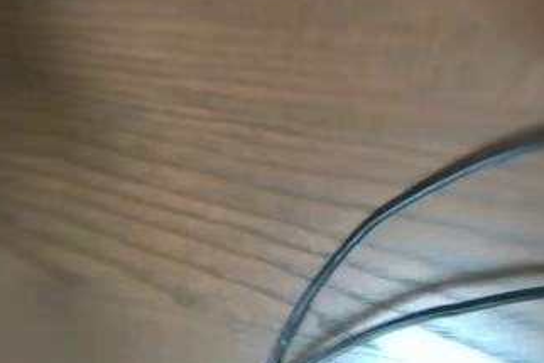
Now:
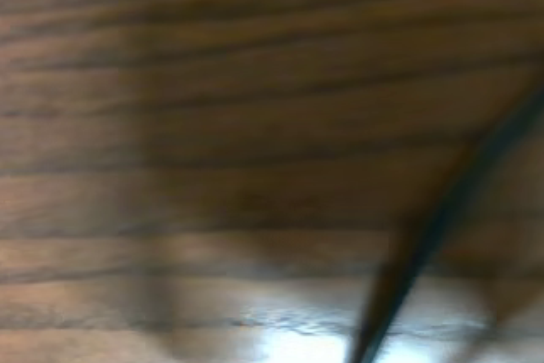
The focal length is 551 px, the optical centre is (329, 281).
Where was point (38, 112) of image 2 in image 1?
[212, 150]
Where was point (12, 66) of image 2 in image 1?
[207, 130]
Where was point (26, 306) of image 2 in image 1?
[185, 228]
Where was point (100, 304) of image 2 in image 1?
[215, 237]
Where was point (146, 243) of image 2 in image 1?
[239, 216]
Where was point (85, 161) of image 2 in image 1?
[224, 175]
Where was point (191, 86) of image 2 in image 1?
[272, 157]
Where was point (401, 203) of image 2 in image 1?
[345, 231]
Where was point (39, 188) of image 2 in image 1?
[204, 181]
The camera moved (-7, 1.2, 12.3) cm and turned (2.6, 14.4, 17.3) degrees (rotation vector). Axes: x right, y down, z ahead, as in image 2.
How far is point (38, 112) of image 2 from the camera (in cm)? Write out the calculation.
Match in image 1: (212, 150)
Lens distortion: small
Without the rotation = (212, 150) rotated by (-2.6, -14.4, -17.3) degrees = (25, 231)
Disparity in y = 231 - 112 = 119 px
Pixels from centre = 231 - 281 = -50 px
Depth = (focal length * move down - pixels from centre * move ahead) / disparity = (551 * 1.2 - (-50) * 12.3) / 119 = (661.2 - (-615)) / 119 = 1276.2 / 119 = 10.7 cm
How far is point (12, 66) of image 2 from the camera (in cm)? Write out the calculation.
Match in image 1: (207, 130)
Lens distortion: small
Without the rotation = (207, 130) rotated by (-2.6, -14.4, -17.3) degrees = (13, 211)
Disparity in y = 211 - 66 = 145 px
Pixels from centre = 211 - 281 = -70 px
Depth = (focal length * move down - pixels from centre * move ahead) / disparity = (551 * 1.2 - (-70) * 12.3) / 145 = (661.2 - (-861)) / 145 = 1522.2 / 145 = 10.5 cm
